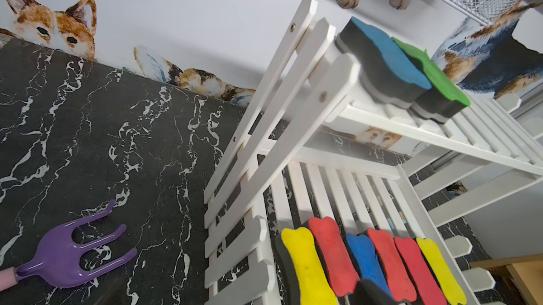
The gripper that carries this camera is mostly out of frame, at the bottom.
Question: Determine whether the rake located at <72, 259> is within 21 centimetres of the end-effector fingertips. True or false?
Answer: False.

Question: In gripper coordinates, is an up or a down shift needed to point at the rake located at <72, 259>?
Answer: Down.

